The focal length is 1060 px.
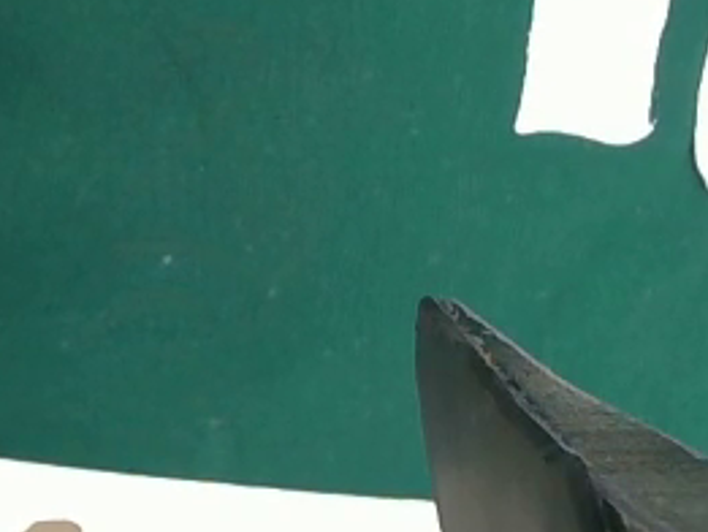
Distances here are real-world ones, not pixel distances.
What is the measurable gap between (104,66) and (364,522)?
0.153 meters

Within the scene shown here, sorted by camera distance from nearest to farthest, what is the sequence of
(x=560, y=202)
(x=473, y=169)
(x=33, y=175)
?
(x=33, y=175) < (x=473, y=169) < (x=560, y=202)

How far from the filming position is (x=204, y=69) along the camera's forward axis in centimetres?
22.3

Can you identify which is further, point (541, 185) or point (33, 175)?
point (541, 185)

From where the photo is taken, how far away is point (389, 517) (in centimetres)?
30.7

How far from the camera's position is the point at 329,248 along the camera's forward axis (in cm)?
25.9

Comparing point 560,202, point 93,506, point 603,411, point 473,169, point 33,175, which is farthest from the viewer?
point 560,202

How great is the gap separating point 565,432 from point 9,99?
14.0 centimetres

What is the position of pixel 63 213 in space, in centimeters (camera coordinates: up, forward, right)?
(1.1, 21.5, -6.0)

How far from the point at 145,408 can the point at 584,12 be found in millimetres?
153

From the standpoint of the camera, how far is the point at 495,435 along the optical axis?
4.37 inches

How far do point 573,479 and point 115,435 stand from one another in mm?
169

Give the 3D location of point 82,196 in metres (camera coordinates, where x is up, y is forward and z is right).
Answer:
(0.014, 0.216, -0.057)

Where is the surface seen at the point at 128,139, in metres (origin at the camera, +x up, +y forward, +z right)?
(0.027, 0.218, -0.048)

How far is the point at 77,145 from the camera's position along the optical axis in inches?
8.33

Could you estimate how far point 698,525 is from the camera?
0.258 ft

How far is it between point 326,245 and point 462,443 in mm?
137

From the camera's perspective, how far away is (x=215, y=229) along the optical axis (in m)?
0.239

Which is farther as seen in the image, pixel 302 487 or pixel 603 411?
pixel 302 487

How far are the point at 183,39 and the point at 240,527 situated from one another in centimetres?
12.7

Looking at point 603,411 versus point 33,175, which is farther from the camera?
point 33,175

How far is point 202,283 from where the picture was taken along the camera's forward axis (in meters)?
0.241

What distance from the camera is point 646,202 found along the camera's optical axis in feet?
1.067
